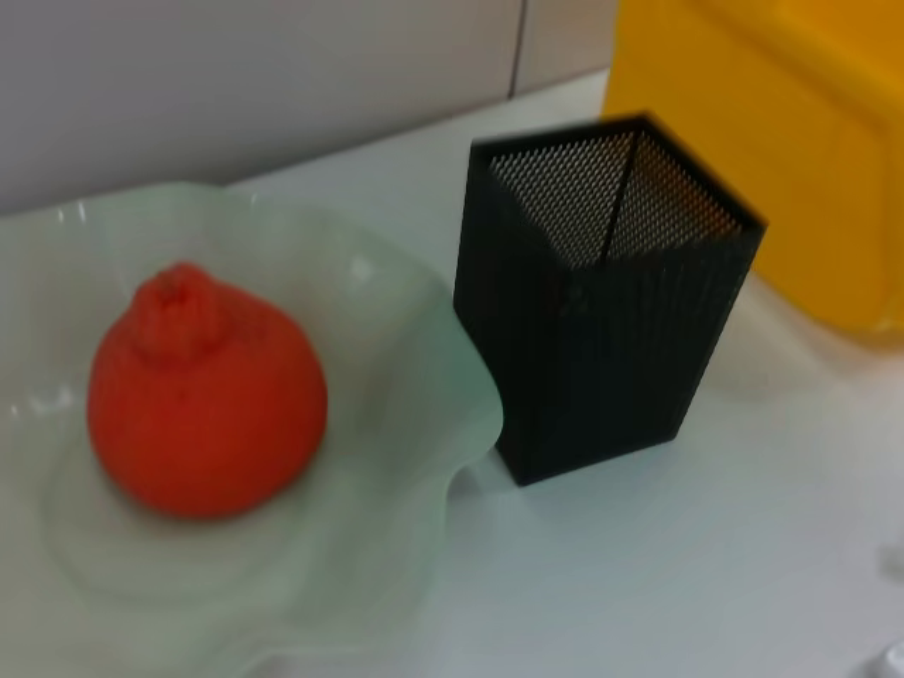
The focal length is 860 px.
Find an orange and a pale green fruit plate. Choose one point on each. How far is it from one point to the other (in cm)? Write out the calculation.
Orange: at (206, 396), depth ≈ 26.7 cm
Pale green fruit plate: at (423, 465), depth ≈ 28.4 cm
Offset across the image ≈ 7.1 cm
Depth offset = 28.4 − 26.7 = 1.7 cm
Distance = √(offset across the image² + depth offset²) = √(7.1² + 1.7²) = 7.3 cm
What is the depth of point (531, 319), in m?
0.279
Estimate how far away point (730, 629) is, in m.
0.293
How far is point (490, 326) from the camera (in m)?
0.309
